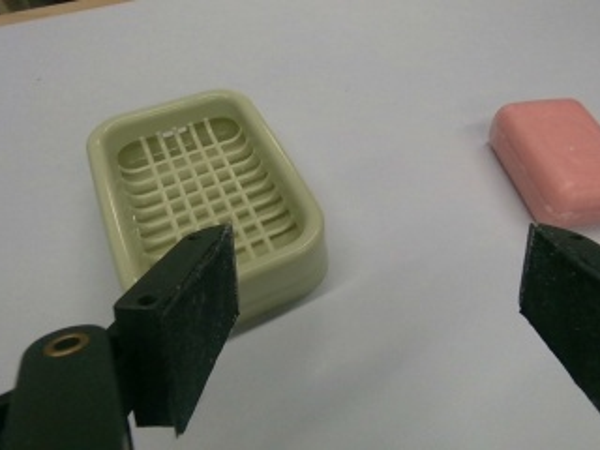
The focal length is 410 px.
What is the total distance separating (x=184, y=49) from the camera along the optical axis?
0.32 m

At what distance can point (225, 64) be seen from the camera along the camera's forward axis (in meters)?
0.30

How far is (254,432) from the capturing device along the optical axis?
0.15 m

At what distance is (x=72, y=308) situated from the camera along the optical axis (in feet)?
0.62

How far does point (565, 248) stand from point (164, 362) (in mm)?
79

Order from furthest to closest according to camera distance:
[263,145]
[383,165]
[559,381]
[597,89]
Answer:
1. [597,89]
2. [383,165]
3. [263,145]
4. [559,381]

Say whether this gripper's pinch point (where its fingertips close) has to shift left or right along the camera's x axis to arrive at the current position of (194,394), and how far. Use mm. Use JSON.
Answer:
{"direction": "left", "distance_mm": 40}

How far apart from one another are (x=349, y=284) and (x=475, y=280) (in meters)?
0.06

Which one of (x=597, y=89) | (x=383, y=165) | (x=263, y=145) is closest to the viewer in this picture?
(x=263, y=145)

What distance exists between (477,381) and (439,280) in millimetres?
48

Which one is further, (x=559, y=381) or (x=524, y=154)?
(x=524, y=154)

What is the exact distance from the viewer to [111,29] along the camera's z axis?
33.7cm

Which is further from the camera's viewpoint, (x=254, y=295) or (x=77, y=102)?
(x=77, y=102)

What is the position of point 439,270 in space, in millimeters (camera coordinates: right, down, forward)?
(68, 22, 191)

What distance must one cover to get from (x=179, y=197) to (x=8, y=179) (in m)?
0.11

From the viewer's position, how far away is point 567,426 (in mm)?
147

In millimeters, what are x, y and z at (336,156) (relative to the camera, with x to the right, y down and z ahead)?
(22, -41, 241)

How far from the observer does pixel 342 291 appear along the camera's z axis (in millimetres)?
187

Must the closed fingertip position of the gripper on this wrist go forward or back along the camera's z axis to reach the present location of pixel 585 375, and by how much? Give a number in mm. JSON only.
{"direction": "back", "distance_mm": 39}

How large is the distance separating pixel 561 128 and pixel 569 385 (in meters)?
0.13

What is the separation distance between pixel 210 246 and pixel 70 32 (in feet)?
1.09

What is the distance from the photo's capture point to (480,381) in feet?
0.52

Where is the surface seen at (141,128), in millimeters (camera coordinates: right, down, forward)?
(-83, -51, 222)

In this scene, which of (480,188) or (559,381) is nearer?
(559,381)

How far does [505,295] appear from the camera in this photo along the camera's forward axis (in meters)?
0.18

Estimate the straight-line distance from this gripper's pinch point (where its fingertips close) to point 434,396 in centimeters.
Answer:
8.3

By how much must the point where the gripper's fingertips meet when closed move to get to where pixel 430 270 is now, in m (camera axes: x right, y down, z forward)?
(0.043, 0.015, 0.080)
